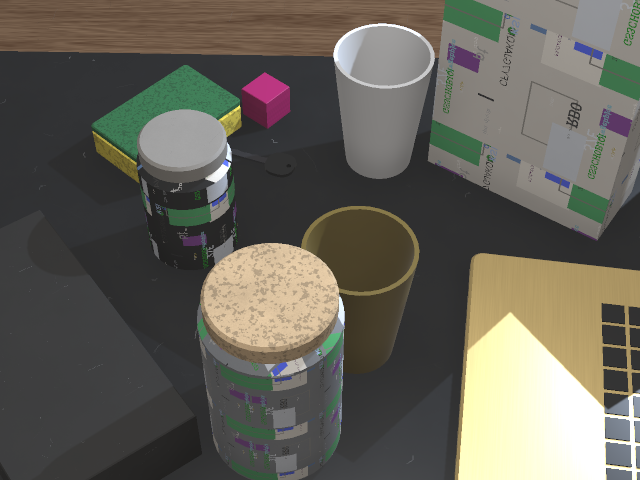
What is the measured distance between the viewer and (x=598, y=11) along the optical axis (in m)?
0.694

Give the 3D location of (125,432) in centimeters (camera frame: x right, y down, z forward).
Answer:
(-11.9, 11.8, 66.2)

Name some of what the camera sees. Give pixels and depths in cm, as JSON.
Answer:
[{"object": "jar", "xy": [187, 189], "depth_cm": 73.8}]

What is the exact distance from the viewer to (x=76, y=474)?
643 mm

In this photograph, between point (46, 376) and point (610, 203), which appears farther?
point (610, 203)

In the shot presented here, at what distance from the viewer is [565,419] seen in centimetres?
71.0

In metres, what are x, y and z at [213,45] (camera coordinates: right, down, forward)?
(-0.224, -0.409, 2.277)

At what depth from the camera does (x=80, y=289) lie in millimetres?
735

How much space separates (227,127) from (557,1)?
303 mm

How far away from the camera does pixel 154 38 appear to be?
2.292 m

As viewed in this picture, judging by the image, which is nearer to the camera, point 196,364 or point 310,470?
point 310,470

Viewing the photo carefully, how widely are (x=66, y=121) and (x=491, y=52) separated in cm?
36.8

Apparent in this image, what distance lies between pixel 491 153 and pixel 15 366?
1.264ft

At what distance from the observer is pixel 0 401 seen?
67.6 centimetres

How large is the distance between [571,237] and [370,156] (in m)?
0.167

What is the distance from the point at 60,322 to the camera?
0.716 metres

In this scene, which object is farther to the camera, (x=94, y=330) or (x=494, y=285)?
(x=494, y=285)

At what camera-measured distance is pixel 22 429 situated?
0.663m
